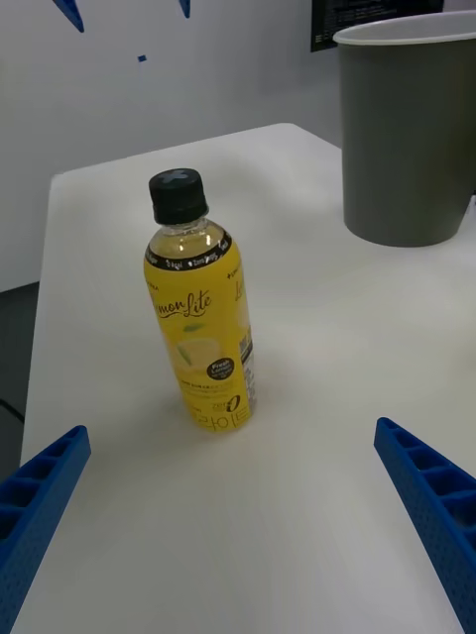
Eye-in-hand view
- From this vantage point, how far off is the surface at (x=295, y=63)?
- 67.9 inches
- Tell me how far into the scene the surface at (x=91, y=553) sits, measured from the camera.
- 10.2 inches
- How much is the distance from the surface at (x=320, y=561) to the surface at (x=126, y=241)?
- 19.9 inches
